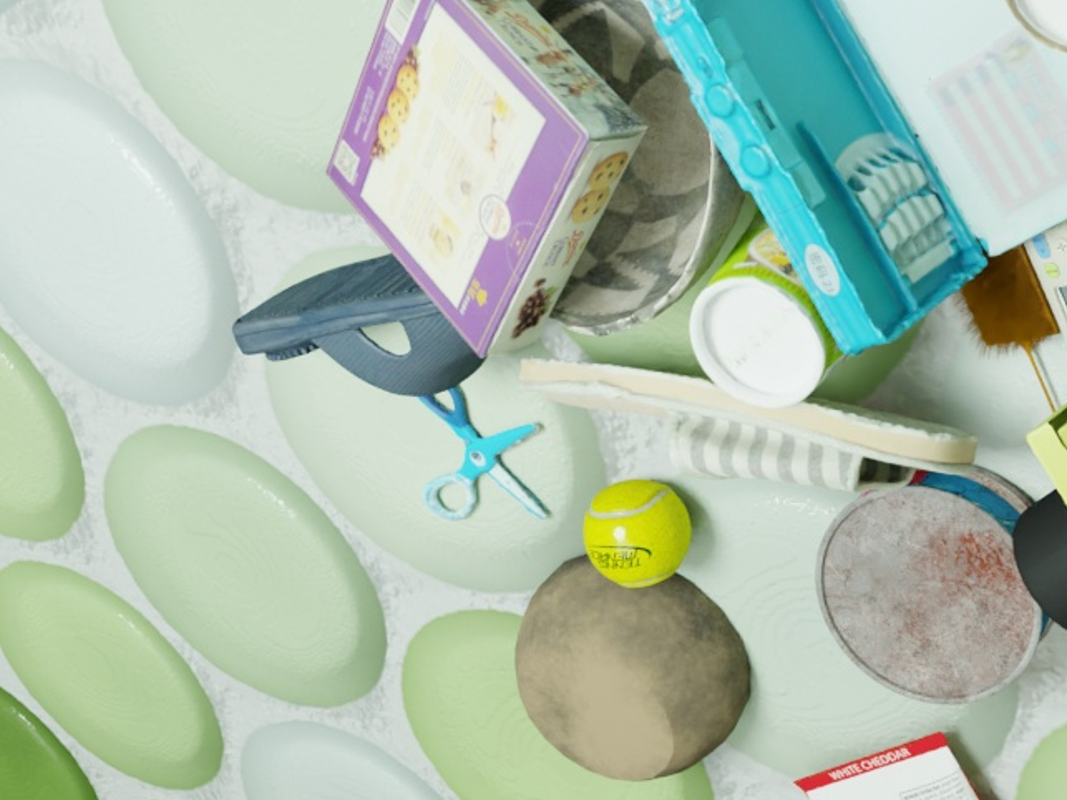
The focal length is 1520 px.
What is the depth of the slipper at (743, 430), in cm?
82.2
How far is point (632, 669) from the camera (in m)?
0.972
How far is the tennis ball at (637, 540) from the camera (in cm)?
92.9
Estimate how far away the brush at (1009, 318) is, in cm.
76.1
